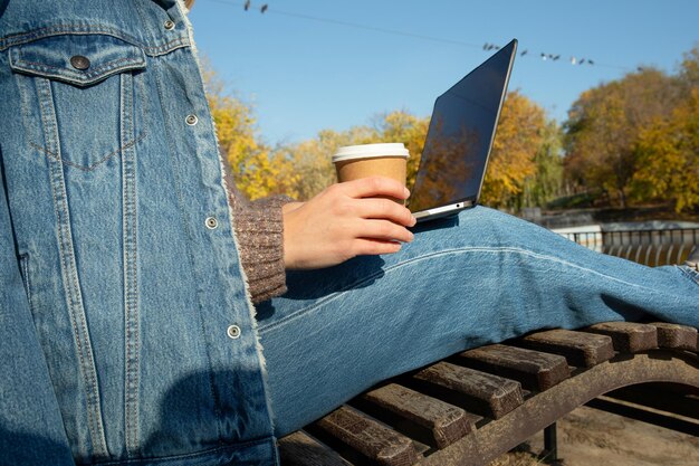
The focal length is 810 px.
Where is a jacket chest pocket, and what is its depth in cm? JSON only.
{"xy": [80, 96], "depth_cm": 83.6}
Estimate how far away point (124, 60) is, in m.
0.856
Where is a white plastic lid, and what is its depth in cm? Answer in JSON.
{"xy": [370, 151], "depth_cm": 93.9}
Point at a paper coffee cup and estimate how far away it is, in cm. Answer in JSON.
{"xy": [371, 161], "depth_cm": 93.7}
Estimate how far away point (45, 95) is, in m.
0.823
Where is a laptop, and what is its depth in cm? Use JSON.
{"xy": [461, 140], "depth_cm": 114.7}
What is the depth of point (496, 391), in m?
1.023
